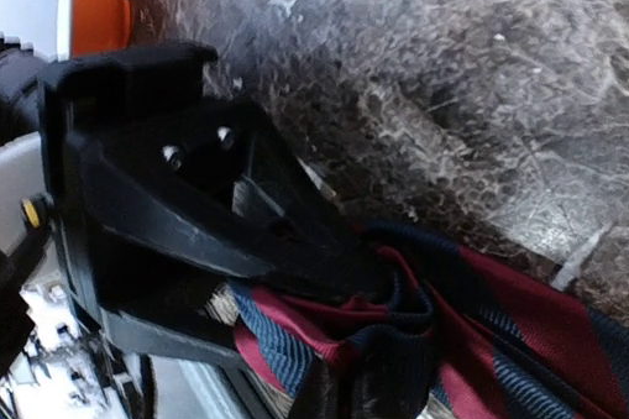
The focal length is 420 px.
Question: fingertips to the bowl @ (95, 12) under 64 cm?
Answer: Yes

Question: State the lateral offset of the striped fabric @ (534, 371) with respect to the gripper tips. A rough figure will do. Answer in a sentence.
Answer: The side-to-side move that centers the gripper on the striped fabric is 4 cm right.

